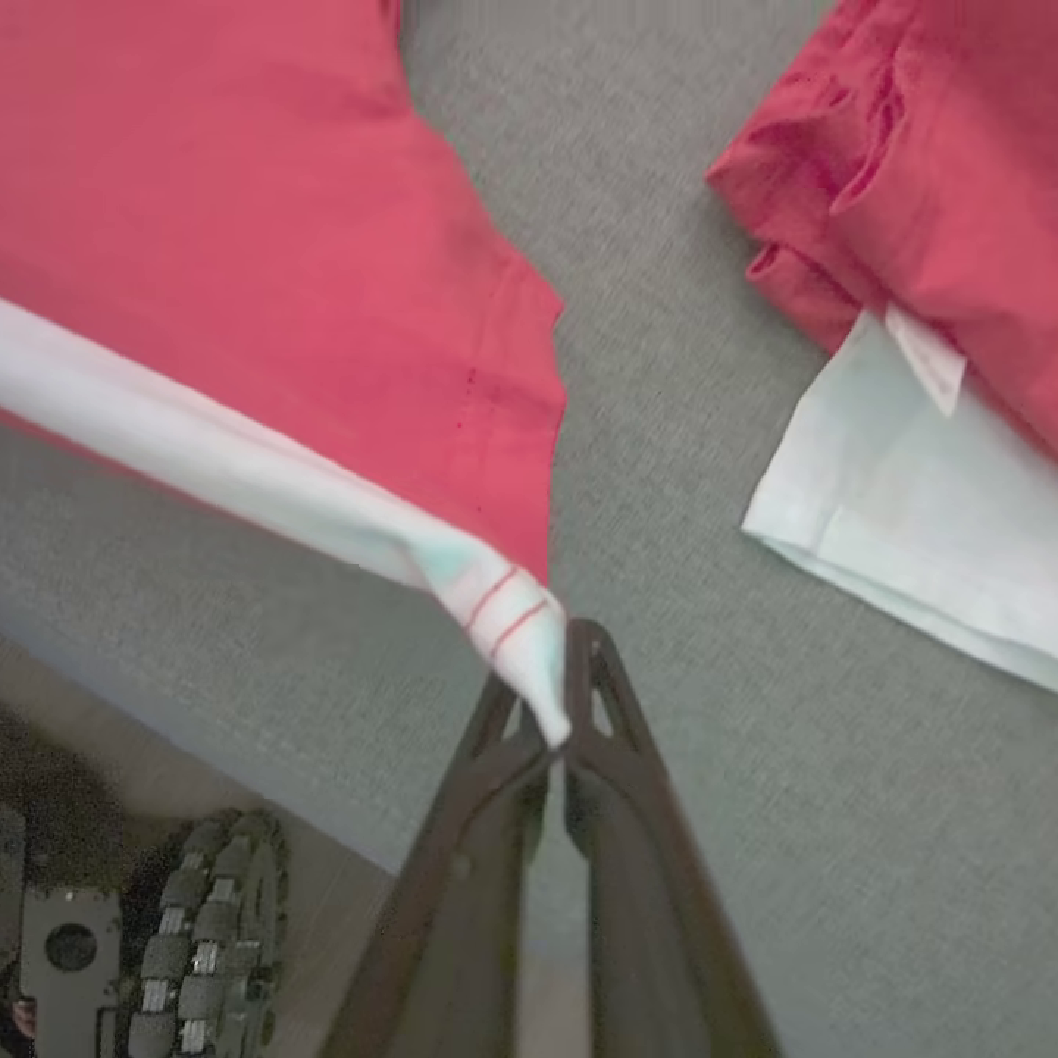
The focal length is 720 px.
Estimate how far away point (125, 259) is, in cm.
15.4
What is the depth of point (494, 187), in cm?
20.0
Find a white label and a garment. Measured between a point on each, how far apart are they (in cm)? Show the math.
White label: at (935, 362), depth ≈ 19.1 cm
Garment: at (999, 166), depth ≈ 19.1 cm
Difference across the image ≈ 5.7 cm
Depth difference = 19.1 - 19.1 = 0.0 cm
Straight-line distance = sqrt(difference across the image^2 + depth difference^2) = sqrt(5.7^2 + 0.0^2) = 5.7 cm
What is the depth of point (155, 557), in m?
0.200
